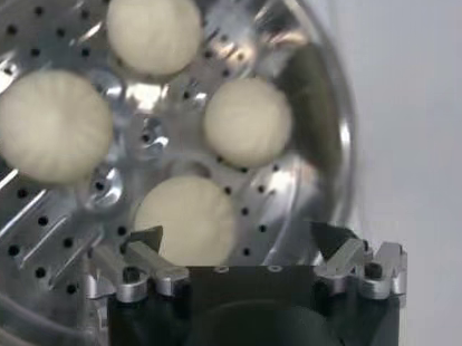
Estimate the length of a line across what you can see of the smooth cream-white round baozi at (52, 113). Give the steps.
Physical size ~ 6.9 cm
Edge pixels: (52, 70), (52, 182)
Size in pixels = 182 - 70 = 112 px
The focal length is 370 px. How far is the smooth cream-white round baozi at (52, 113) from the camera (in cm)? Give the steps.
Distance = focal length * physical size / size in pixels = 370 * 6.9 / 112 = 22.8 cm
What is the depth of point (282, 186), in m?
0.327
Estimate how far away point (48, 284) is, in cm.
24.4
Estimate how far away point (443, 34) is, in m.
0.441
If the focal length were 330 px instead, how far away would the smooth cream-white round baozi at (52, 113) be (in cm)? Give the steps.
Distance = focal length * physical size / size in pixels = 330 * 6.9 / 112 = 20.3 cm
